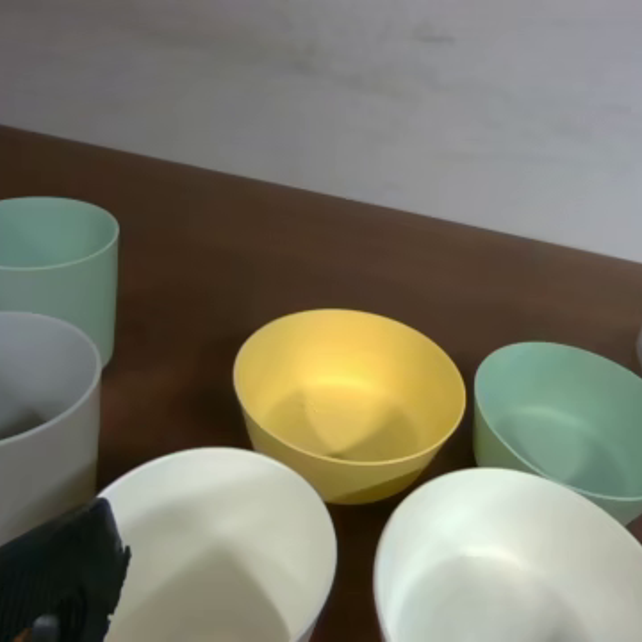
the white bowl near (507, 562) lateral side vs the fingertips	Right
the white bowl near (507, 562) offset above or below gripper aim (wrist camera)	Down by 14.8 cm
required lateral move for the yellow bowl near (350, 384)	Left
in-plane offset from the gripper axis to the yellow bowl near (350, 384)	Left by 3.4 cm, down by 12.0 cm
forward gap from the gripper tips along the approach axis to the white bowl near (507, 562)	12.3 cm
